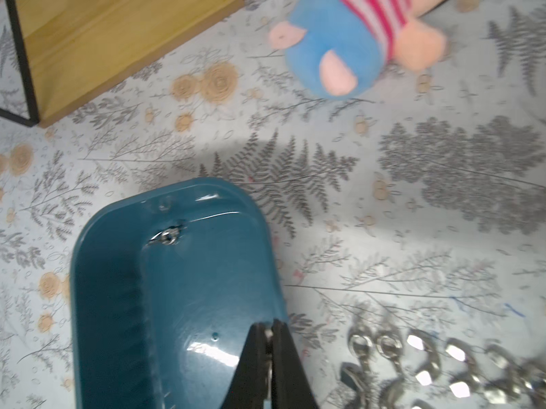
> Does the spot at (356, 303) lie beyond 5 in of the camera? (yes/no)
yes
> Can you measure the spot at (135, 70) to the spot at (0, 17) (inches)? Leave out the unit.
10.7
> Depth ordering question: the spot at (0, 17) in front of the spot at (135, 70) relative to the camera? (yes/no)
no
